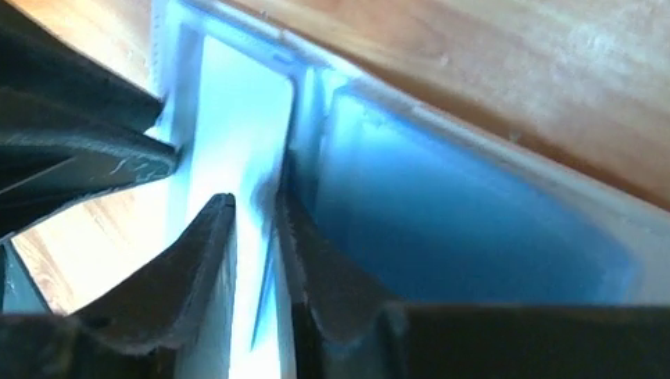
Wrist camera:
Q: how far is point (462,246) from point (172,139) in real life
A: Somewhere around 9.9 centimetres.
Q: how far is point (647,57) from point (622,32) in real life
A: Somewhere around 0.5 centimetres.
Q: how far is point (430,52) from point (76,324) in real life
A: Somewhere around 9.2 centimetres.
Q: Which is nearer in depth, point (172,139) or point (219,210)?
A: Point (219,210), it seems.
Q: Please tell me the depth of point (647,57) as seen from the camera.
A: Looks like 8.9 centimetres.
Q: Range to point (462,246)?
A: The camera is 11.7 centimetres from point (462,246).
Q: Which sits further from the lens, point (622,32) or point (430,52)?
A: It would be point (430,52).
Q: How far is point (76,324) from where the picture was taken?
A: The camera is 3.5 centimetres from point (76,324).
